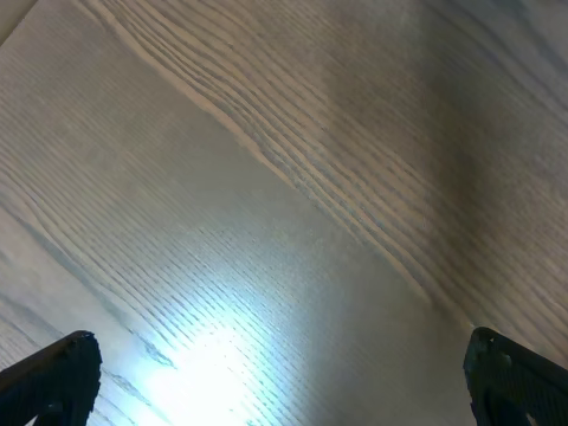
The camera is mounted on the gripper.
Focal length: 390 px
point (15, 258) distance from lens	0.353 m
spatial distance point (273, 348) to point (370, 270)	0.111 m
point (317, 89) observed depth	0.343 m
